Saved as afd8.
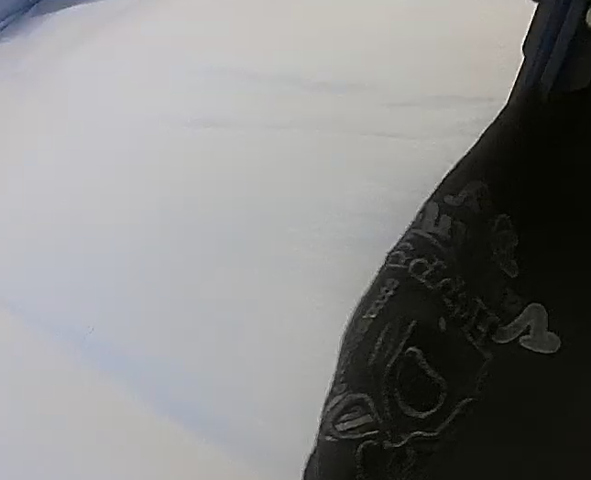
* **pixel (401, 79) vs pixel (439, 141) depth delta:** 4.9 cm.
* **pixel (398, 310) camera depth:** 15.0 cm.
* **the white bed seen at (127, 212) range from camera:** 31.7 cm.
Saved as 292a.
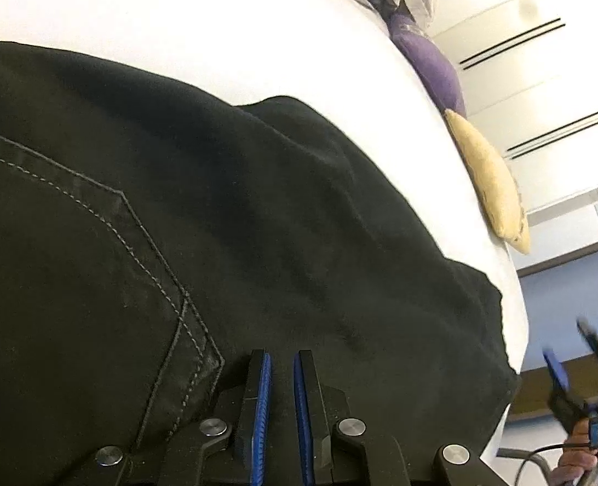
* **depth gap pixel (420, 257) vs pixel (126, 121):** 11.9 cm.
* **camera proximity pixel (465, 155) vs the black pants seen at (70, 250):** The black pants seen at (70, 250).
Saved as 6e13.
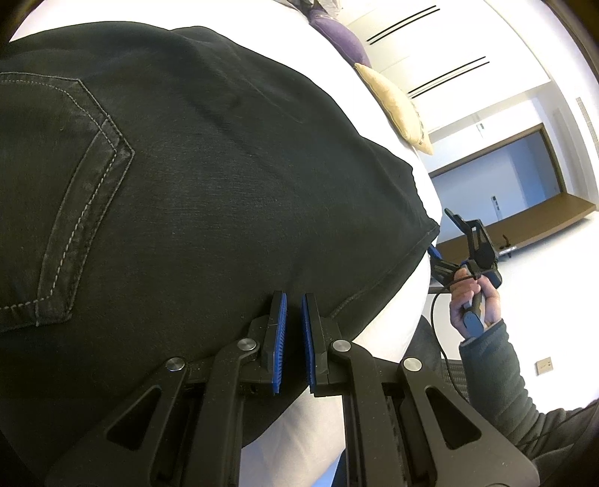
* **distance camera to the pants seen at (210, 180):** 10.6 cm.
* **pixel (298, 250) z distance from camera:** 13.4 cm.
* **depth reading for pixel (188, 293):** 8.7 cm.
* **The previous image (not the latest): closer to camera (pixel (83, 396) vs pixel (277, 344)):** Pixel (83, 396).
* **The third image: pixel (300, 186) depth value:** 14.8 cm.
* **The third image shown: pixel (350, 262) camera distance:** 16.7 cm.
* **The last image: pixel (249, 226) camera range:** 11.5 cm.
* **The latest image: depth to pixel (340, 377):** 6.5 cm.
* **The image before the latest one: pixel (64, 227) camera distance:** 8.1 cm.
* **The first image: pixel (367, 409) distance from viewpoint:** 13.6 cm.
